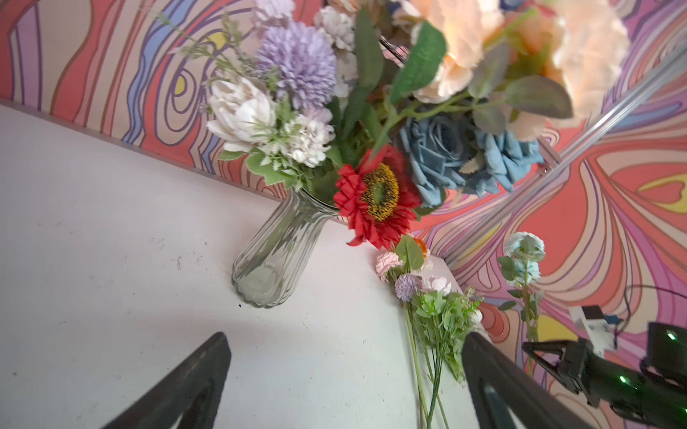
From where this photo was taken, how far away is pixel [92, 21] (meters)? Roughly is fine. Approx. 0.36m.
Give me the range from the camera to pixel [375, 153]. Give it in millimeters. Approx. 190mm.
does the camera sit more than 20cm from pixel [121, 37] Yep.
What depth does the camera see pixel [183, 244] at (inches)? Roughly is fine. Approx. 15in.
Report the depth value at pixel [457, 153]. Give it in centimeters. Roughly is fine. Approx. 22cm.
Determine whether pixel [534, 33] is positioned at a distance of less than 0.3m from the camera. Yep.
